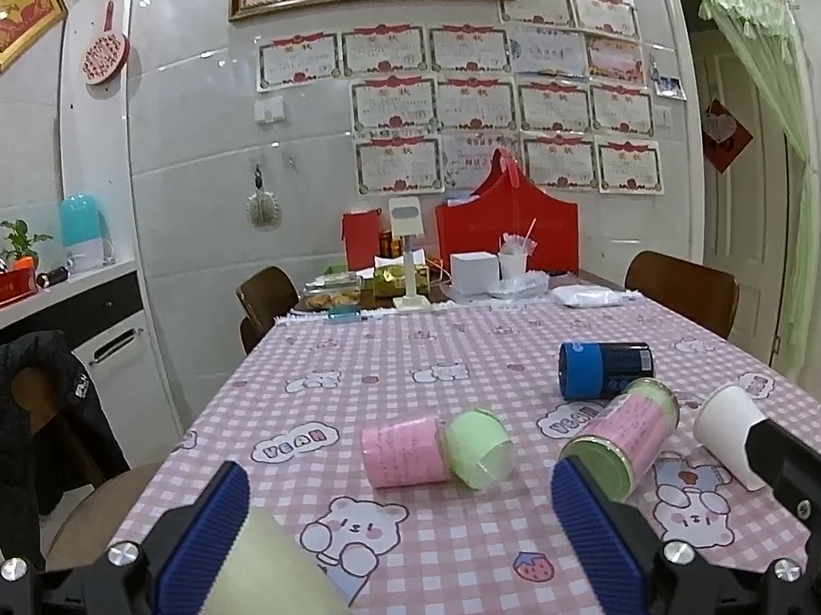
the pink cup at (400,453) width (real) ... 6.2 centimetres
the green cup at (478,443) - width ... 5.3 centimetres
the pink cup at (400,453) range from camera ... 33.9 centimetres
